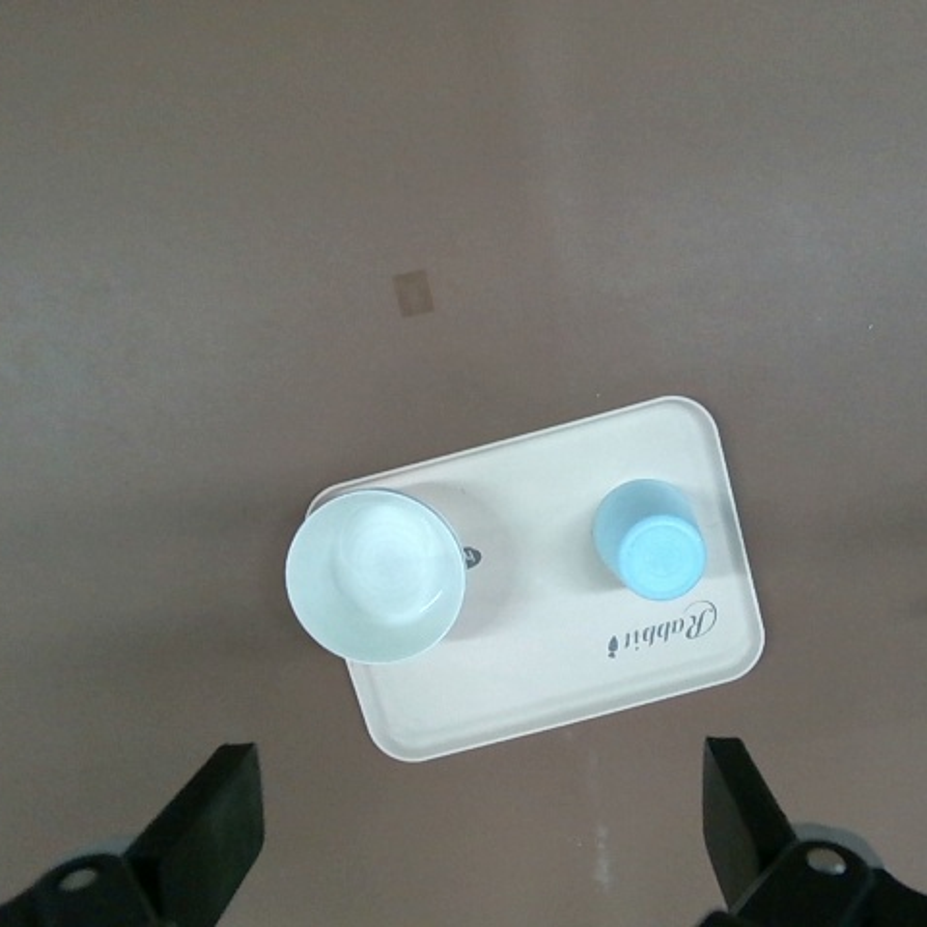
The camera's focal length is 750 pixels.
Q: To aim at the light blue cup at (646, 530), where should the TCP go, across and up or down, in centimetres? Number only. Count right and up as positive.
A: (7.9, 0.0)
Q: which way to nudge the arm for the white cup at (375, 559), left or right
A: left
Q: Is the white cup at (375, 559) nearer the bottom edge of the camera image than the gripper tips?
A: no
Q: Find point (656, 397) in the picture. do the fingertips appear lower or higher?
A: lower
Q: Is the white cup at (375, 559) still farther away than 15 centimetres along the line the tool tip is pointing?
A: yes
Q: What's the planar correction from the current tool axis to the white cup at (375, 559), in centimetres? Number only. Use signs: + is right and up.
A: (-10.3, -3.3)
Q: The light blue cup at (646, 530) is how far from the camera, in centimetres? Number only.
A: 46.1
